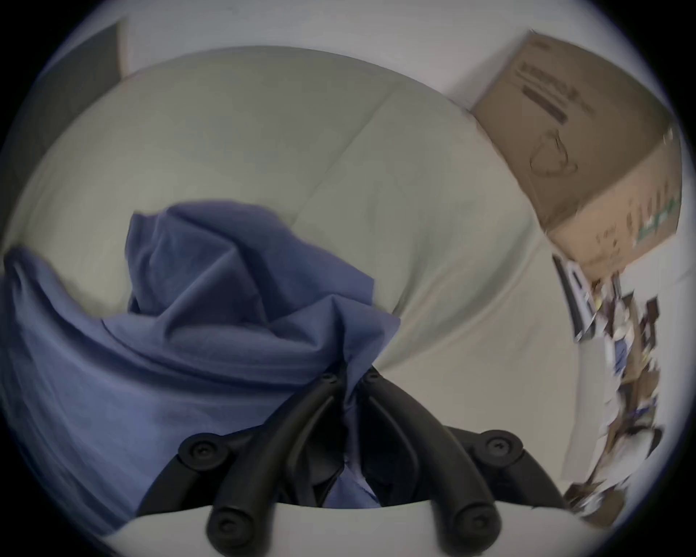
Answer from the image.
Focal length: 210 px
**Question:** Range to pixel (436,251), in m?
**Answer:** 0.141 metres or so.

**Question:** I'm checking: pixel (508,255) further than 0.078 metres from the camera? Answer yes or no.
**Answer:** Yes

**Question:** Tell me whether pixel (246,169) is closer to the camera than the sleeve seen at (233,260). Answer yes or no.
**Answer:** No

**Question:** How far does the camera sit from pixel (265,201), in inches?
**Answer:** The depth is 4.6 inches.

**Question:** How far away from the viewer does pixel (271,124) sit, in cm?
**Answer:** The depth is 14.9 centimetres.

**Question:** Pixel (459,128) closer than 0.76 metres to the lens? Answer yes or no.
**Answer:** Yes

